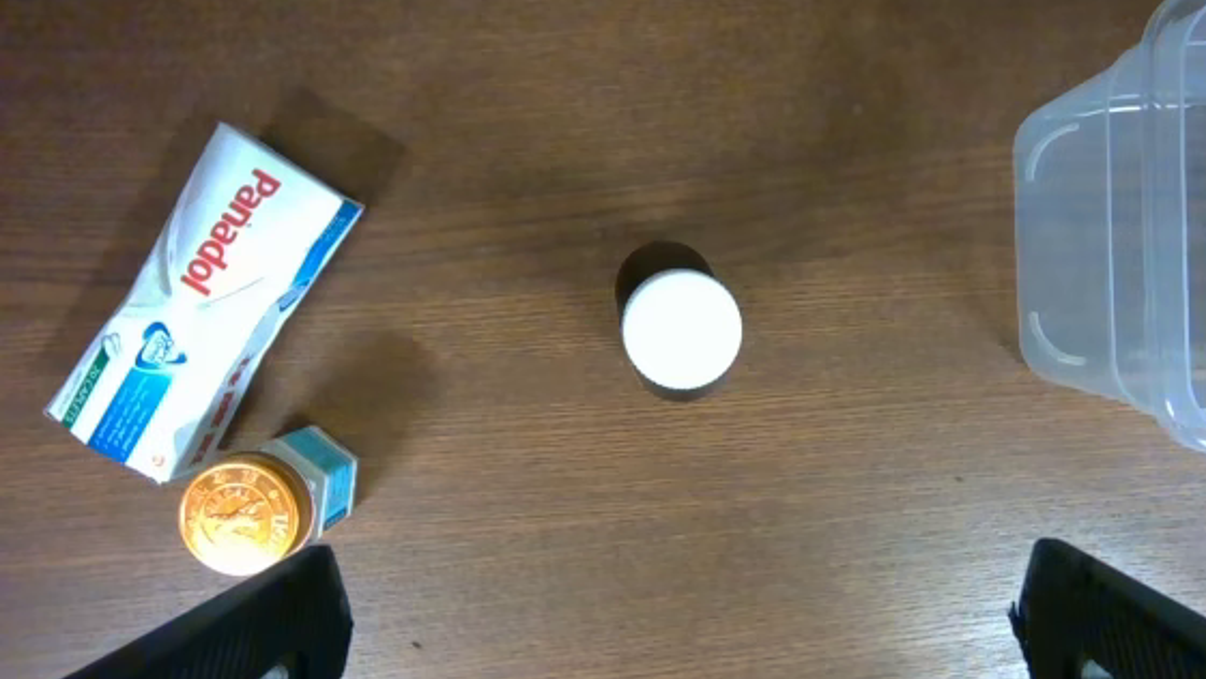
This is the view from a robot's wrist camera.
**Question:** If the image were mirrored left to right before planning, on which side, left or right, would the white red-lettered pack appear?
**Answer:** right

**Question:** A person stands in front of the camera, facing it. Which of their hands, right or left, is farther from the white red-lettered pack?
**Answer:** left

